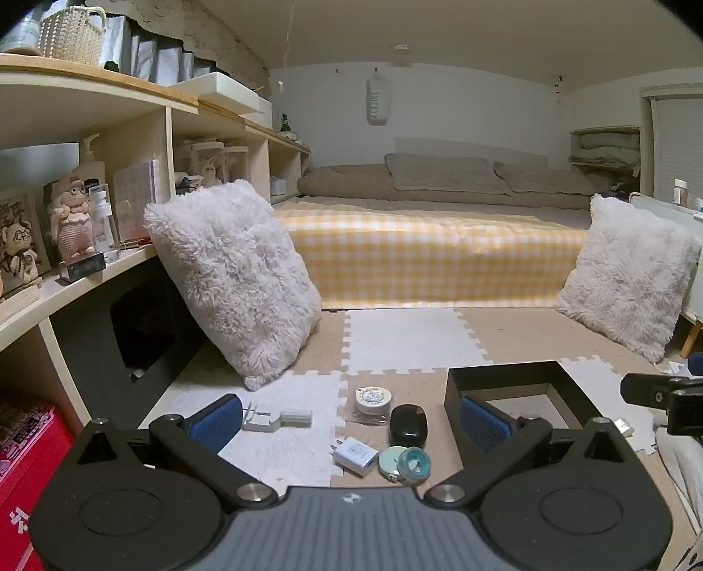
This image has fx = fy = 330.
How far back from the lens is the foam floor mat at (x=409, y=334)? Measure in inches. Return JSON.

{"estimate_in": 28.6}

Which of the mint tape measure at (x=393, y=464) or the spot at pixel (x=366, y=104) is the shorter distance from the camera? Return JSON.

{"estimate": "mint tape measure at (x=393, y=464)"}

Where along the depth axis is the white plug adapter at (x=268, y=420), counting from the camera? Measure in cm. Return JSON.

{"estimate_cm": 45.4}

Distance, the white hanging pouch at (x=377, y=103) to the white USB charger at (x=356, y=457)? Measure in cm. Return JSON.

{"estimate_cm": 210.9}

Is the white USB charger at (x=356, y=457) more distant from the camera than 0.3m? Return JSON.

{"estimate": true}

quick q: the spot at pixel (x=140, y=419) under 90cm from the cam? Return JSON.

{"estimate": true}

